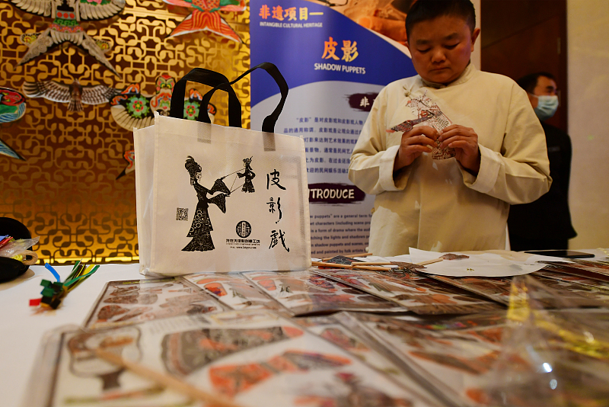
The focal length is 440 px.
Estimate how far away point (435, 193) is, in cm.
135.1
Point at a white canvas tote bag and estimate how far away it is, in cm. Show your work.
Pixel: (219, 190)
Edge pixels: (175, 87), (256, 270)
Size in pixels = sqrt((256 - 175)^2 + (270 - 87)^2) = 200 px
Actual size: about 39.6 cm
Distance = focal length * actual size / size in pixels = 440 * 39.6 / 200 = 87.1 cm
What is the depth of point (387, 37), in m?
2.13
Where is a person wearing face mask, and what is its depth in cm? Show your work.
Pixel: (553, 203)
Edge pixels: (541, 249), (547, 72)
Size in pixels = sqrt((547 - 541)^2 + (249 - 72)^2) = 177 px
Actual size: about 80.9 cm
Distance = focal length * actual size / size in pixels = 440 * 80.9 / 177 = 201.1 cm
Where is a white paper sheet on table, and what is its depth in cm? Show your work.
Pixel: (483, 263)
Edge pixels: (411, 260), (565, 260)
Size in pixels = 565 - 411 = 154 px
Actual size: about 34.0 cm
Distance = focal length * actual size / size in pixels = 440 * 34.0 / 154 = 97.1 cm
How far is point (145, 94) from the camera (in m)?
2.08
